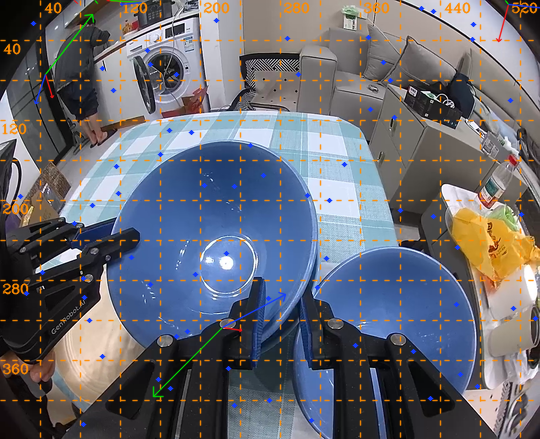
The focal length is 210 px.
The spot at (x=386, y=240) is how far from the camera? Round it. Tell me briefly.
The depth is 26 centimeters.
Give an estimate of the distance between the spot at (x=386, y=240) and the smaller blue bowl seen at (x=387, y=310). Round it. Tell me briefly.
About 11 centimeters, straight-line.
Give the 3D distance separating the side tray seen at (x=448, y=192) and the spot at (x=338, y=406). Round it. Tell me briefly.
66 centimeters or so.
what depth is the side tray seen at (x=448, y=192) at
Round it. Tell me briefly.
It's roughly 46 centimeters from the lens.
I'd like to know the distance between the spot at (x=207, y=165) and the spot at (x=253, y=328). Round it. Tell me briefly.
About 15 centimeters apart.
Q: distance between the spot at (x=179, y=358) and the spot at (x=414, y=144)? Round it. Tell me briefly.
About 72 centimeters.
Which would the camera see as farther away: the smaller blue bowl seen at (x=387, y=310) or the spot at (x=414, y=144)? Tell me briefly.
The spot at (x=414, y=144) is further.
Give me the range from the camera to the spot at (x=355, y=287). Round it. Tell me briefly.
I'd estimate 16 centimeters.
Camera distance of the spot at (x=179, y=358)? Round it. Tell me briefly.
Around 6 centimeters.
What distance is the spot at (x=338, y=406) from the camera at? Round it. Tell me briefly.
4 centimeters or so.
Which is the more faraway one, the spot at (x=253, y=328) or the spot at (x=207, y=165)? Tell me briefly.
The spot at (x=207, y=165) is the farther one.
